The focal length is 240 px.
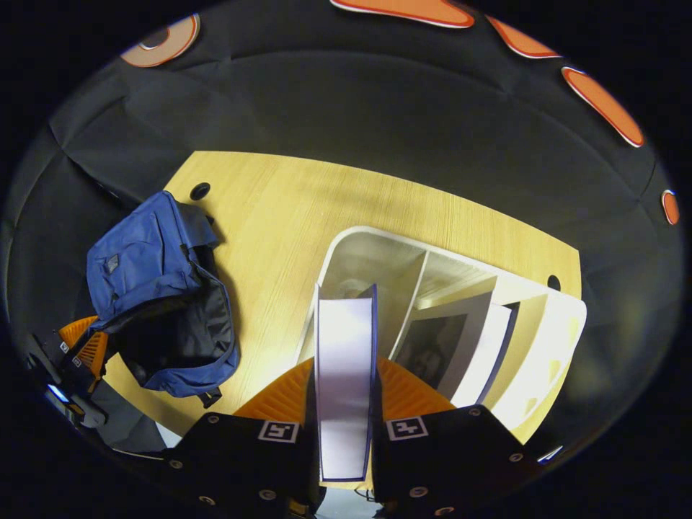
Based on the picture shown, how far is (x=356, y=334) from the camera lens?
12.2cm

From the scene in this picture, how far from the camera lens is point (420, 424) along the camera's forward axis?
60 millimetres

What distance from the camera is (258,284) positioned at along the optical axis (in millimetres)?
363

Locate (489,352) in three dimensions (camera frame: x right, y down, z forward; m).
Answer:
(0.101, 0.072, 0.125)

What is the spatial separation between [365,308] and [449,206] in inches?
15.00

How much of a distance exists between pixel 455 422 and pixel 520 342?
0.220 meters

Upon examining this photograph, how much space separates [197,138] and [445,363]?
21.88 inches

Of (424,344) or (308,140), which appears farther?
(308,140)

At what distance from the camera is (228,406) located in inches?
11.47

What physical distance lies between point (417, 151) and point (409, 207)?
12.6cm

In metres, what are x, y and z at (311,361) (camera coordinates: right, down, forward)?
(-0.022, 0.074, 0.134)

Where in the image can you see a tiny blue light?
[55,391]

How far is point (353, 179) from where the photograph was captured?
16.92 inches

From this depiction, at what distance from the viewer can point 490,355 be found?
12.4 centimetres

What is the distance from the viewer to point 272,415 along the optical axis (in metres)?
0.074

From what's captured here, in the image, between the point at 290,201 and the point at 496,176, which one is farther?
the point at 290,201

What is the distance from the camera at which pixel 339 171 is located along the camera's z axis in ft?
1.430

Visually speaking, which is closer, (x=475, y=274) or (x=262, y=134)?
(x=475, y=274)
